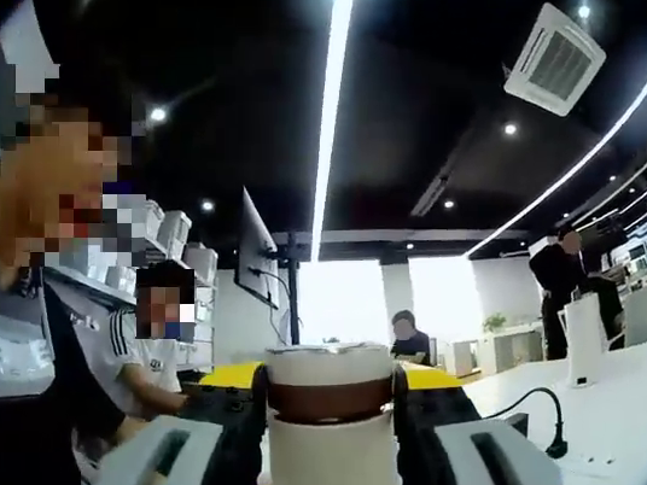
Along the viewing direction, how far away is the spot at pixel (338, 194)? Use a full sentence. The spot at pixel (338, 194) has a depth from the camera of 3.38 meters.
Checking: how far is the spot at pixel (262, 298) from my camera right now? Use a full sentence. From where the picture was taken, the spot at pixel (262, 298) is about 0.93 meters away.
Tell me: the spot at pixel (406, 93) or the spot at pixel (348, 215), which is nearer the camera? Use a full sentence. Comparing the spot at pixel (406, 93) and the spot at pixel (348, 215), the smaller distance from the camera belongs to the spot at pixel (406, 93).
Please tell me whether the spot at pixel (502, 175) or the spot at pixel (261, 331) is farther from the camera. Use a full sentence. Of the spot at pixel (502, 175) and the spot at pixel (261, 331), the more remote from the camera is the spot at pixel (261, 331).
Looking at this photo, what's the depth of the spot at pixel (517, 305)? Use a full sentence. The range from the camera to the spot at pixel (517, 305) is 4.27 meters.
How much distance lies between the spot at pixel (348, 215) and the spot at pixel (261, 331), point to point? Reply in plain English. Straight-line distance, the spot at pixel (348, 215) to the spot at pixel (261, 331): 2.32 meters.
